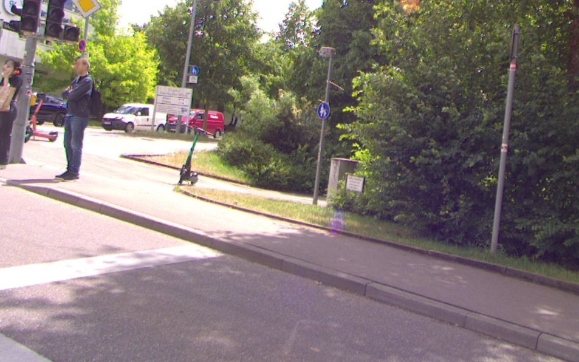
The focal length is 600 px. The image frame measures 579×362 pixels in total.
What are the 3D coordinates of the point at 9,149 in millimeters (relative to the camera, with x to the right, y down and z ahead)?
(-4621, -529, 10503)

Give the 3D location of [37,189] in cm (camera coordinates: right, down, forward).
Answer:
(-355, 8, 899)

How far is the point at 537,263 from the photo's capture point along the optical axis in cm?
849

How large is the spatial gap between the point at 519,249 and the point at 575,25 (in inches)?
151

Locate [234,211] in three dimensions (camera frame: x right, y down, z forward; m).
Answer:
(-0.81, 0.43, 9.34)

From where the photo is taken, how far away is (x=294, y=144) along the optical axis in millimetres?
22043

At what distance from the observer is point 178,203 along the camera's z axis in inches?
366

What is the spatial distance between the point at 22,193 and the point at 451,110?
6.10 m

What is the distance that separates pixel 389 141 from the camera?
371 inches

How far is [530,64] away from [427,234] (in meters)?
2.98

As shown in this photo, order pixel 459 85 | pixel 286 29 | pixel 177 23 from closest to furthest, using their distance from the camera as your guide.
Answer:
1. pixel 459 85
2. pixel 177 23
3. pixel 286 29

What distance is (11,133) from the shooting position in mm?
10695

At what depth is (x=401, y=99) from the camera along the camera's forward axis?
30.2 feet

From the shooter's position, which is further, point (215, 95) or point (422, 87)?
point (215, 95)

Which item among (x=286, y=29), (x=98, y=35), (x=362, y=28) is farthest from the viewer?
(x=98, y=35)

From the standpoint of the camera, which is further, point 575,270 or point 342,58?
point 342,58

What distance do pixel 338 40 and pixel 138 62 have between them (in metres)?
25.7

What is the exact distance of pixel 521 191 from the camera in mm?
8440

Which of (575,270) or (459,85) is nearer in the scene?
(575,270)

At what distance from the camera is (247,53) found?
2809cm

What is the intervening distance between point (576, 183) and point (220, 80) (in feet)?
71.6

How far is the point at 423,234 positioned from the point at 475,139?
5.79 ft

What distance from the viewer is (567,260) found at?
824 cm
